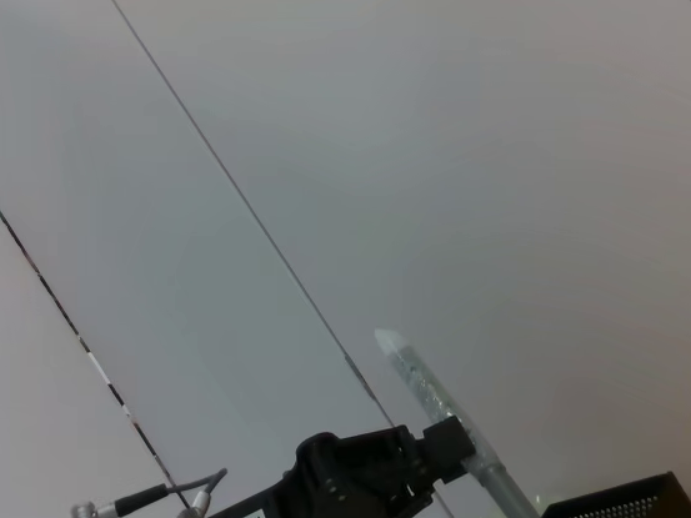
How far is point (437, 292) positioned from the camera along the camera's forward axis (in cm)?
60.6

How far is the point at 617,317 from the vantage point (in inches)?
20.48

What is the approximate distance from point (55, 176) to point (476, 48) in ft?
1.84

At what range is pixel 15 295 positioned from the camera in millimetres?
948

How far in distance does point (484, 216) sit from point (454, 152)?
52 mm

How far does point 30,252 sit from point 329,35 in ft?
1.87

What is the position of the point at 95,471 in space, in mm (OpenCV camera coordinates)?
(-299, 255, 925)

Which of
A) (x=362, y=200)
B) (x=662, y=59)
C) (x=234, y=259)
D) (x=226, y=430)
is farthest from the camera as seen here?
(x=226, y=430)

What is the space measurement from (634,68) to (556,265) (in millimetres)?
145

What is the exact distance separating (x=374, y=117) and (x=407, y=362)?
8.20 inches

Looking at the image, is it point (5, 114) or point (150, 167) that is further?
point (5, 114)

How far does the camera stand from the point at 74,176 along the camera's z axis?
858 millimetres

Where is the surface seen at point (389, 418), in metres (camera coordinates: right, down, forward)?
(0.040, 0.146, 0.692)

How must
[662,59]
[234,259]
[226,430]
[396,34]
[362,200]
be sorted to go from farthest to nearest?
1. [226,430]
2. [234,259]
3. [362,200]
4. [396,34]
5. [662,59]

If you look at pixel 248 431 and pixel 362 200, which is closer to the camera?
pixel 362 200

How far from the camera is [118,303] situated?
898 mm

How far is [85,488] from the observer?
0.91m

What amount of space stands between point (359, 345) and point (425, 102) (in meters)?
0.24

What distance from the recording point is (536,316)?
0.56m

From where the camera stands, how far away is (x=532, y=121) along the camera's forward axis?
1.663ft

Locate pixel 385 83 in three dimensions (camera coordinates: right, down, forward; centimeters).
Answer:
(3.0, -13.2, 56.6)

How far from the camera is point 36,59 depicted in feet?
2.69

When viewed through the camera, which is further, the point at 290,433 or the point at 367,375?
the point at 290,433
